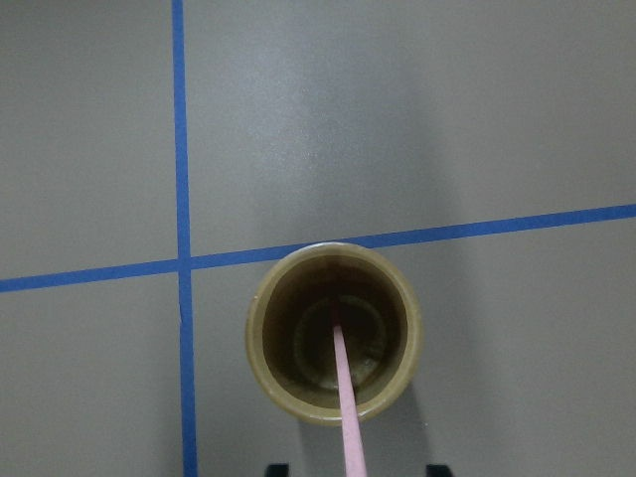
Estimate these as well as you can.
Seen from the camera, the surface at (586, 243) lies at a depth of 0.335 meters.
For the surface at (348, 428) versus the surface at (36, 436), the deeper object is the surface at (36, 436).
The surface at (316, 312) and the surface at (226, 461) sit about 0.120 meters from each other.
From where the picture was taken, the surface at (316, 312) is about 0.321 meters away.
Relative to the camera, the surface at (90, 29) sits at a depth of 0.415 meters.
From where the picture was taken, the surface at (226, 461) is about 0.318 meters away.
From the look of it, the surface at (101, 190) is 0.376 meters from the camera.
Taking depth into account, the surface at (90, 29) and the surface at (586, 243) are 0.454 meters apart.
